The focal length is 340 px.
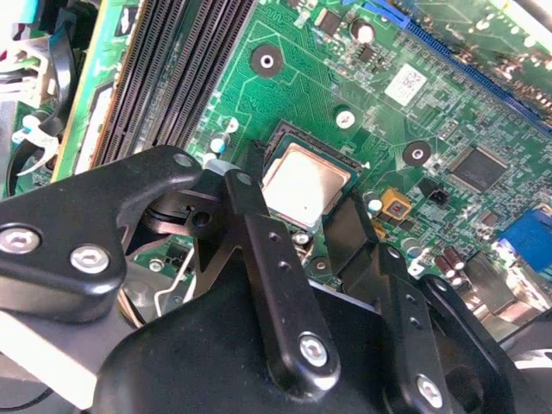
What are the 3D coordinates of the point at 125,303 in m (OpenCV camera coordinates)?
(-0.083, 0.054, 0.188)

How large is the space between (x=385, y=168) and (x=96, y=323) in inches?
5.04

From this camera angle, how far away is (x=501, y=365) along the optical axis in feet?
0.311

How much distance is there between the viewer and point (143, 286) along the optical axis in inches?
8.07

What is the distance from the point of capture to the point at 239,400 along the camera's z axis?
0.183ft

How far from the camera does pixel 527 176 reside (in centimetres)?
15.4

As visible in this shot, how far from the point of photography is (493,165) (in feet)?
0.493

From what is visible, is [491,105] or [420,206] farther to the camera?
[420,206]

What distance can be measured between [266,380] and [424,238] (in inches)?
5.46

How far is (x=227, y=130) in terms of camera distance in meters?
0.144

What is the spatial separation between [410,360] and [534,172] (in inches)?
5.03

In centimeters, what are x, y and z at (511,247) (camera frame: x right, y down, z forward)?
(11.9, 2.2, 16.9)

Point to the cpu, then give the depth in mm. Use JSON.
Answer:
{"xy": [306, 183], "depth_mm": 149}

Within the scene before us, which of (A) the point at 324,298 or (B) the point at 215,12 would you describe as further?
(B) the point at 215,12

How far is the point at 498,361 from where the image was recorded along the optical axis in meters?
0.096

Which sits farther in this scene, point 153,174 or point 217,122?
point 217,122

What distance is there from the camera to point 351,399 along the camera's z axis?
66 millimetres

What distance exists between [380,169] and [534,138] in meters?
0.065
